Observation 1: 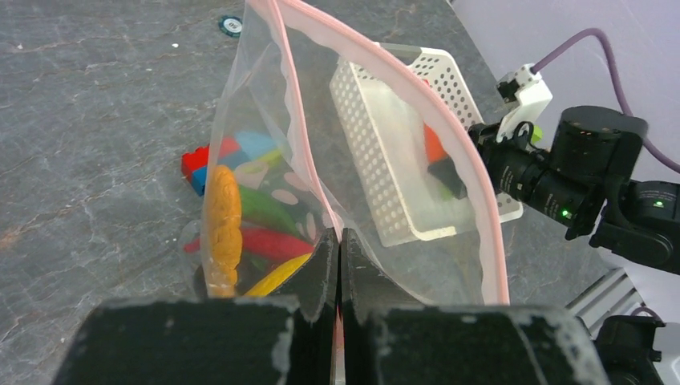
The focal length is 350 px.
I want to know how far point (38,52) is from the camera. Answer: 38.1 cm.
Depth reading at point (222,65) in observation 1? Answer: 47.6 cm.
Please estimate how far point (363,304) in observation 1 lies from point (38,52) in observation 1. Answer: 49.6 cm.
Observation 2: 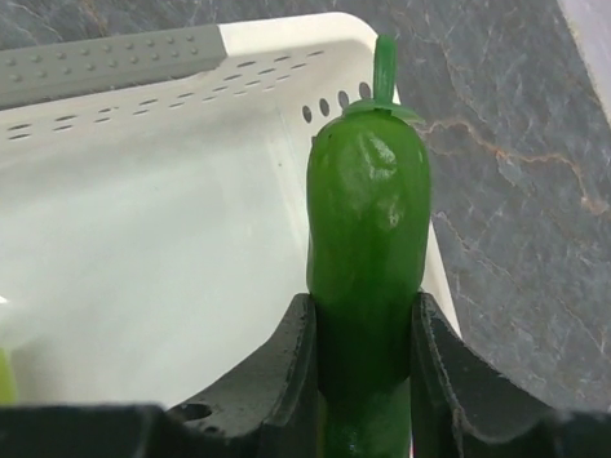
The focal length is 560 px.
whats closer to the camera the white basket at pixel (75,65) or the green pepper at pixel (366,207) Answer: The green pepper.
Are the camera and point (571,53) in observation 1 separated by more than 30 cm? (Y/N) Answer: Y.
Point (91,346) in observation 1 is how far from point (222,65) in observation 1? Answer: 50.6 cm.
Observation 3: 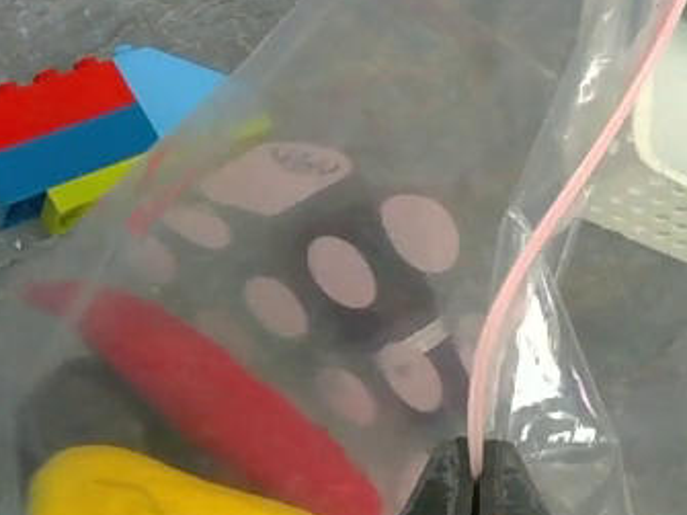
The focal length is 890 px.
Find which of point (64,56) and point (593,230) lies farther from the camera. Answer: Point (593,230).
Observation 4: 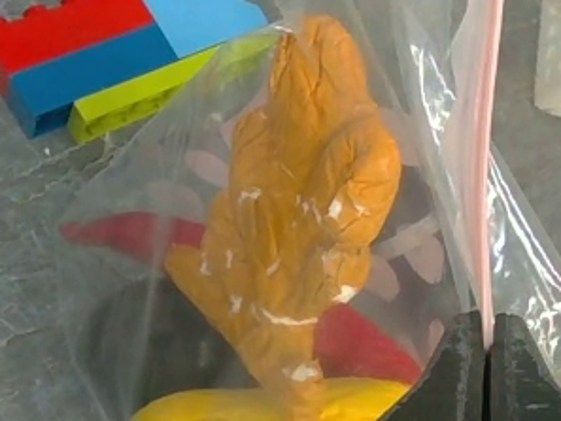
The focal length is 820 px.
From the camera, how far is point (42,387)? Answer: 36.3 cm.
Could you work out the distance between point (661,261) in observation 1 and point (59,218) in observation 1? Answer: 55.3 cm.
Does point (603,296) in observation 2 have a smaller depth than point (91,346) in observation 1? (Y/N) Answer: N.
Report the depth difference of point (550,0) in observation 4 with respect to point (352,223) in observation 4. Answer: 25.2 cm.
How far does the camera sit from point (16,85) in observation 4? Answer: 35.9 cm.
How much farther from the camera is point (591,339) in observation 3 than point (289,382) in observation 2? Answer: 37.7 cm.
